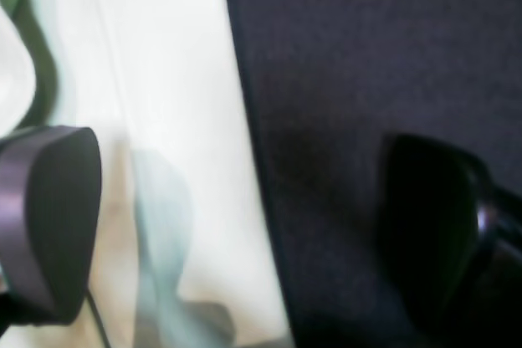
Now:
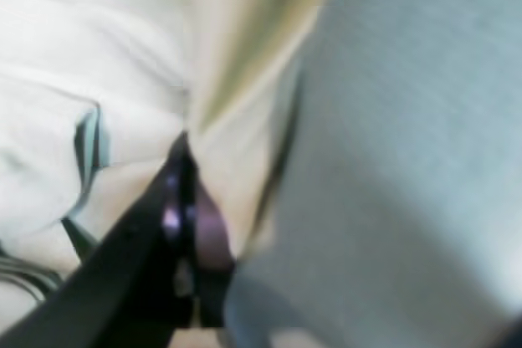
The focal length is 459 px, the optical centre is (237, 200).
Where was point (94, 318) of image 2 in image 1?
on the gripper
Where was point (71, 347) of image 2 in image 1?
on the gripper
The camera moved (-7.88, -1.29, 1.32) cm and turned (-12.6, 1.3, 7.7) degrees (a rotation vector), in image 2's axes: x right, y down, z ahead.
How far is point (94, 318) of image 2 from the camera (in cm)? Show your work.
Same point in image 1: it moves with the camera, so can't triangulate
Depth: about 6.3 cm
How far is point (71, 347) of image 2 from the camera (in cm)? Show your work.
Same point in image 1: it moves with the camera, so can't triangulate
Depth: about 5.8 cm
